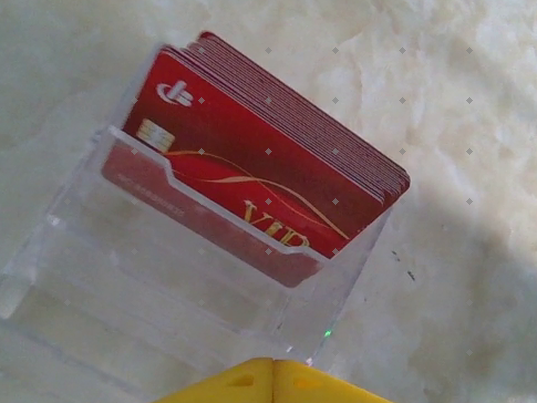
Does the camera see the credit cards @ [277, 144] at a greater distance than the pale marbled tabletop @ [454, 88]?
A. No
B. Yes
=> A
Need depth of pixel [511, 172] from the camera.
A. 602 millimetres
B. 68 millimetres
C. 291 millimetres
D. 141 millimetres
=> C
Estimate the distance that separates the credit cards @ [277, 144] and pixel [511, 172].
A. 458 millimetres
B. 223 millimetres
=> B
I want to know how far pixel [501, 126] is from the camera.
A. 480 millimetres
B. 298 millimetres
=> B
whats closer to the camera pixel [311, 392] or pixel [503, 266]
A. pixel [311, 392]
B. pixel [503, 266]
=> A
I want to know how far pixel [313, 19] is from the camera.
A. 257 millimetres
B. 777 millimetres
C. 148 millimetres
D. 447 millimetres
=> A
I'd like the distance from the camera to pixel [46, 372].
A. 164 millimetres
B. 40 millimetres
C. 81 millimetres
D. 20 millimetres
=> A
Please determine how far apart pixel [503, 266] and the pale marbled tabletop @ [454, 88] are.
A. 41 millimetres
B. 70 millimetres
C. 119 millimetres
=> C
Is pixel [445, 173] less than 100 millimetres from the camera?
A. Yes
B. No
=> B
